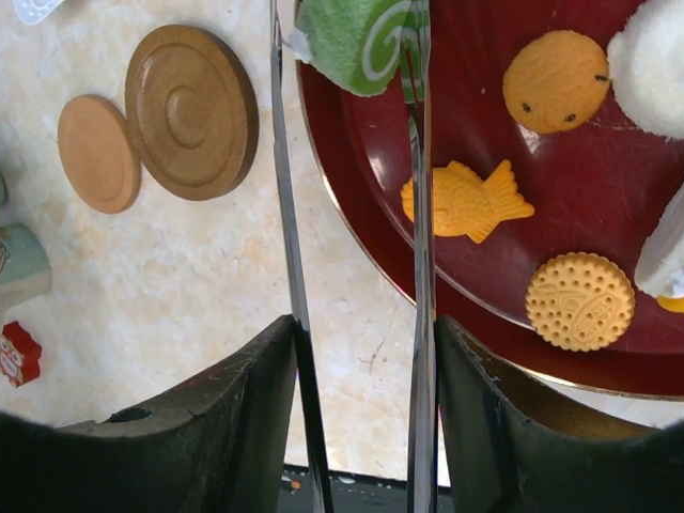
**Question:** Is the orange round positioned left of the gripper?
Options: No | Yes
**Answer:** No

**Question:** With the green swirl roll as the reference, is the orange fish down or up on screen?
Options: down | up
**Answer:** down

**Question:** The dotted biscuit remains still. In the picture, must the orange round travel down or up to get to it?
Options: up | down
**Answer:** down

**Question:** The dotted biscuit is the destination. Which way should the orange fish be pushed: left or right?
Options: right | left
**Answer:** right

